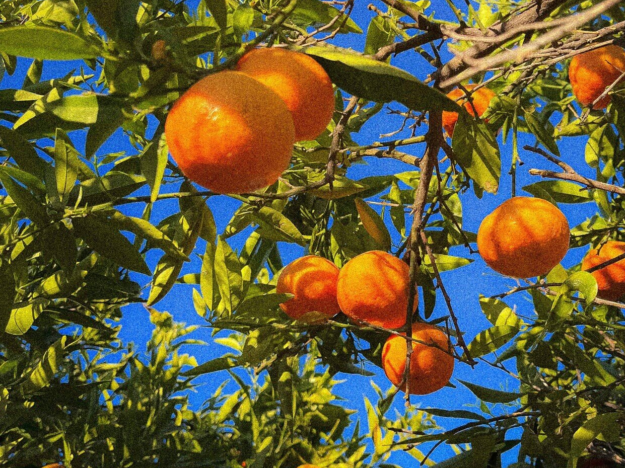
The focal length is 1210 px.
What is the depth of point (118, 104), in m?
0.71
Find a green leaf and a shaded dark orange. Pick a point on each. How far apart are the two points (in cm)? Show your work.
Green leaf: at (377, 79), depth ≈ 60.8 cm
Shaded dark orange: at (230, 134), depth ≈ 61.8 cm
Gap across the image ≈ 7.9 cm
Depth gap = 61.8 - 60.8 = 1.0 cm
Distance = √(gap across the image² + depth gap²) = √(7.9² + 1.0²) = 8.0 cm
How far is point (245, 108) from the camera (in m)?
0.62
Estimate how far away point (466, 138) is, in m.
0.80
